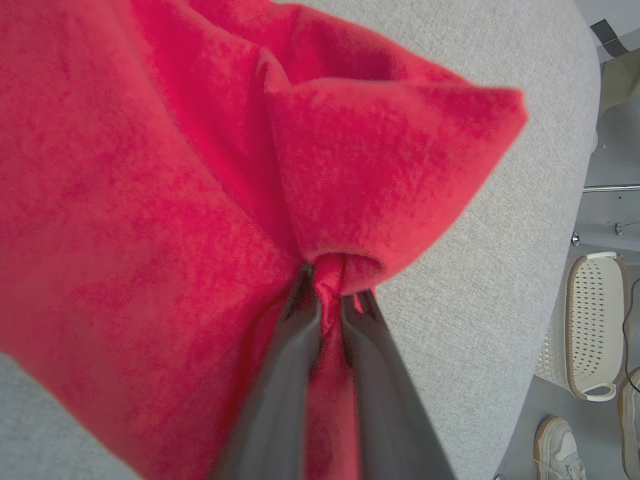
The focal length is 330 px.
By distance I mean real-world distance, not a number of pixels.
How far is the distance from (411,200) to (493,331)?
19.2cm

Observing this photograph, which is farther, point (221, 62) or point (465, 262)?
point (465, 262)

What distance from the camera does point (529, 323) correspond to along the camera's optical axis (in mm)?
247

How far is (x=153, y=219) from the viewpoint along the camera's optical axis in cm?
9.7

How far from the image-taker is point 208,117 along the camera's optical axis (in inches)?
4.11

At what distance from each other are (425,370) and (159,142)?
190 mm

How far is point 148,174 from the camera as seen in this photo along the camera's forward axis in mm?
97

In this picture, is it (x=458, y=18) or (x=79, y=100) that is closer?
(x=79, y=100)

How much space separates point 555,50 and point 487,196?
0.544ft

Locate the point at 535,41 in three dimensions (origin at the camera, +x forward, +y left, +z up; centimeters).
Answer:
(25.5, -17.2, 16.0)

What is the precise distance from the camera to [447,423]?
0.214 m

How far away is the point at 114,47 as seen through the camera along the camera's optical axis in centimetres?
9.4

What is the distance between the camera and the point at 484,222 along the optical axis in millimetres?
221

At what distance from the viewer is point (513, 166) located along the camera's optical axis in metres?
0.235

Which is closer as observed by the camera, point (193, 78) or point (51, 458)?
point (193, 78)

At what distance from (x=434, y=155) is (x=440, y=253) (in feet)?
0.451

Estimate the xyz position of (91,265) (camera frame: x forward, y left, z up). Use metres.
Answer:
(0.094, 0.067, -0.007)

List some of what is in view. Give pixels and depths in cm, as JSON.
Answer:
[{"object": "white basket", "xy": [589, 321], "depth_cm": 80.7}]
